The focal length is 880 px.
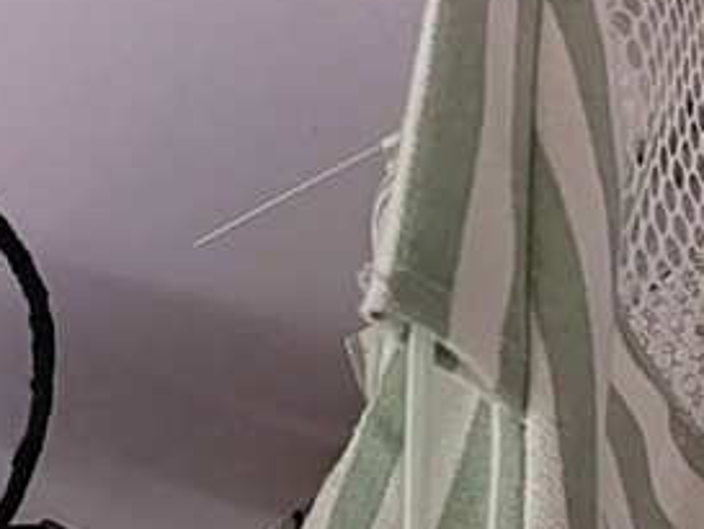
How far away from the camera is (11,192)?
539 mm

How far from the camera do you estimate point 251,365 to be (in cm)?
62.1

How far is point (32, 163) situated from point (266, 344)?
20.4cm

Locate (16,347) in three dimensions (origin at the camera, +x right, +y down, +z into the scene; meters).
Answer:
(-0.236, 0.057, 0.589)

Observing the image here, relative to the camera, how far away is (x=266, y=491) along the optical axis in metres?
0.672

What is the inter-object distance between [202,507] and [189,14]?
0.376 meters

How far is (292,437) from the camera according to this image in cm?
65.2

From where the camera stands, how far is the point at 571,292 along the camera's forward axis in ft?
0.437

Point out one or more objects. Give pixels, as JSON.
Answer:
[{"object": "thin white pole", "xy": [416, 525]}]

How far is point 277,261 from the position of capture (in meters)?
0.589

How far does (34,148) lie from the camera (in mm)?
529

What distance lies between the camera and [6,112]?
1.692ft

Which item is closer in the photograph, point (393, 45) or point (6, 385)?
point (393, 45)

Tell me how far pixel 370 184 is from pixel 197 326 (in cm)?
15.3

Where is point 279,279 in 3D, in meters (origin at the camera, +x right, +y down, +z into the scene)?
(-0.049, 0.010, 0.596)

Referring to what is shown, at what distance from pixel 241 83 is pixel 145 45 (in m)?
0.064

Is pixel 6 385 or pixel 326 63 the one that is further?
pixel 6 385

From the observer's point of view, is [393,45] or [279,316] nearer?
[393,45]
